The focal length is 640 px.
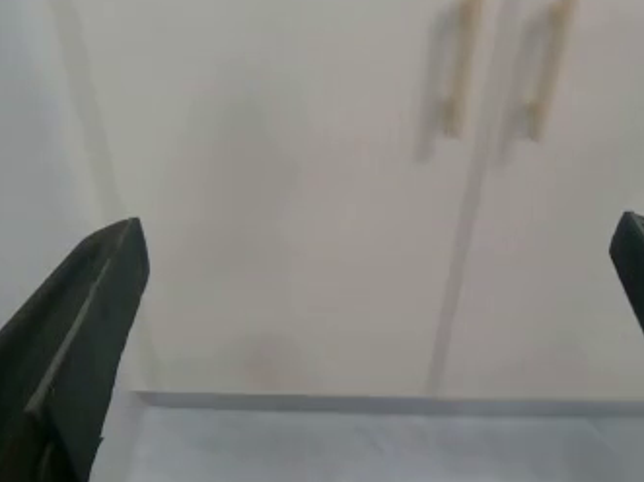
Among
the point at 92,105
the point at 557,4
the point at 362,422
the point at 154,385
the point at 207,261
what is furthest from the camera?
the point at 362,422

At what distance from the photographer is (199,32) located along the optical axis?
588 mm

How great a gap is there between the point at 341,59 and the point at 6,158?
31.1cm

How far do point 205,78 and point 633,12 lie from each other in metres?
0.396

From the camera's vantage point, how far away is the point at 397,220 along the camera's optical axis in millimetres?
719

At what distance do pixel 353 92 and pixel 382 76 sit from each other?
32 millimetres

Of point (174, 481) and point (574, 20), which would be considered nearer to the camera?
point (574, 20)

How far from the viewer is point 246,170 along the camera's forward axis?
0.680 m

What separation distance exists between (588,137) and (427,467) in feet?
1.829

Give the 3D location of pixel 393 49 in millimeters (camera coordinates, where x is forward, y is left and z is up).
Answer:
(595, -66, 177)

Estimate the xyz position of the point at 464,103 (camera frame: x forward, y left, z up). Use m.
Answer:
(0.631, -0.140, 0.135)

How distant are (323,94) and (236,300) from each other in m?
0.296

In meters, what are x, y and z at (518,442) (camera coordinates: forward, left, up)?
(0.991, -0.312, -0.320)

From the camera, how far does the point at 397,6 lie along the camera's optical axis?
0.570m

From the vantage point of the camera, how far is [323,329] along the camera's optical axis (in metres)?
0.829

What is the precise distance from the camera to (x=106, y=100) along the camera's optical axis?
0.632 metres

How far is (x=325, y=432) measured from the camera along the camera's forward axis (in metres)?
0.993

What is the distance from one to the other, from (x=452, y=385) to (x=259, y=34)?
1.842 ft

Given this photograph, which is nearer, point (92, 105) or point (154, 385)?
point (92, 105)

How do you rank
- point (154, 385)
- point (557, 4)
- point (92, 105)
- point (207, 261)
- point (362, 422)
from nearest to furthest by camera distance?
point (557, 4) → point (92, 105) → point (207, 261) → point (154, 385) → point (362, 422)

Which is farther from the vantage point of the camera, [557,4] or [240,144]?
[240,144]

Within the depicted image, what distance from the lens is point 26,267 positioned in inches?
23.61

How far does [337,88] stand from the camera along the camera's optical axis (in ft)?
2.033
